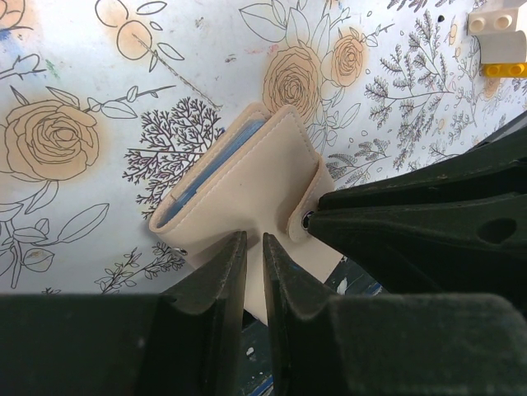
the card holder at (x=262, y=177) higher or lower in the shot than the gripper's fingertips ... Higher
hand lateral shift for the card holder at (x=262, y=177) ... Right: 4mm
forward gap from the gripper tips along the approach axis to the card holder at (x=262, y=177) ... 18mm
